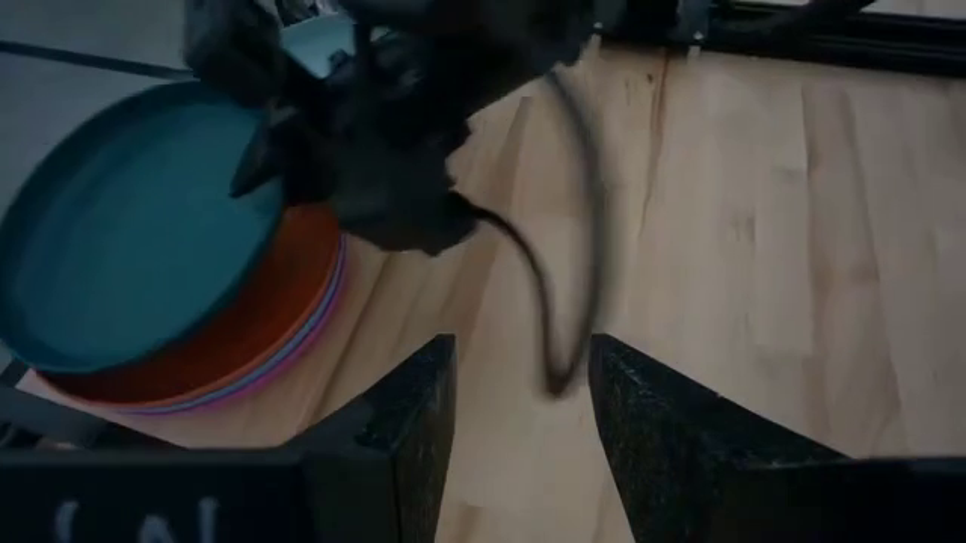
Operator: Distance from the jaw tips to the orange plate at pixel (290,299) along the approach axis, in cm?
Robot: 18.1 centimeters
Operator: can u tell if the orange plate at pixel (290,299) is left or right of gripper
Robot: left
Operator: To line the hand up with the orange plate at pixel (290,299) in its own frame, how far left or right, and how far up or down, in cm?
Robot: left by 13.2 centimeters, then down by 6.1 centimeters
